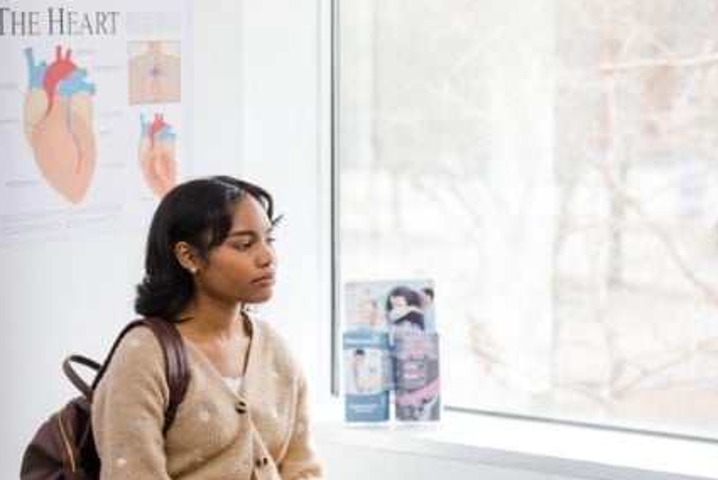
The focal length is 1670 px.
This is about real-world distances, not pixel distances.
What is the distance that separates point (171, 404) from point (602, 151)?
3.99 feet

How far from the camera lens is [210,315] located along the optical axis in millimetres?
2493

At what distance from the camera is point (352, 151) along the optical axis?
3604 mm

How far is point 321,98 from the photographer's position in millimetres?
3563

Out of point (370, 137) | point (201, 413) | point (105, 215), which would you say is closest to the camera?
point (201, 413)

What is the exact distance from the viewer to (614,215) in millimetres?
3270

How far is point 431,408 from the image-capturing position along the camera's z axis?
132 inches

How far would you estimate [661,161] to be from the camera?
321 centimetres

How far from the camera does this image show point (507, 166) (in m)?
3.41

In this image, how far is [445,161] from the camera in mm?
3489

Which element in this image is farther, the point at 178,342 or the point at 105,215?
the point at 105,215

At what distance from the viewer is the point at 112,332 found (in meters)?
3.03

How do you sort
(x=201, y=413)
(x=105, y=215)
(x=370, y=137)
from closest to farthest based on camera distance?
1. (x=201, y=413)
2. (x=105, y=215)
3. (x=370, y=137)

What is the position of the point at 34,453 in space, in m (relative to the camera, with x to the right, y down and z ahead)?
(-0.48, 0.32, 2.48)

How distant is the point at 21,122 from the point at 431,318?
0.97 meters

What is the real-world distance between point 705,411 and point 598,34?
0.75m

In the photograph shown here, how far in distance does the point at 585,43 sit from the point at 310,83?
61cm

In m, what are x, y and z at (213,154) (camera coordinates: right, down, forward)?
(-0.28, -0.17, 3.26)

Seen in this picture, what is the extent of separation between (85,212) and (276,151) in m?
0.60

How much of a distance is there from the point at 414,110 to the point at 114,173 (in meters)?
0.77

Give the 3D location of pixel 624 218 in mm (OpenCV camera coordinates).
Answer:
(515, -41, 3259)

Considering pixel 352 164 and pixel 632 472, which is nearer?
pixel 632 472

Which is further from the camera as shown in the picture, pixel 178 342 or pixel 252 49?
pixel 252 49
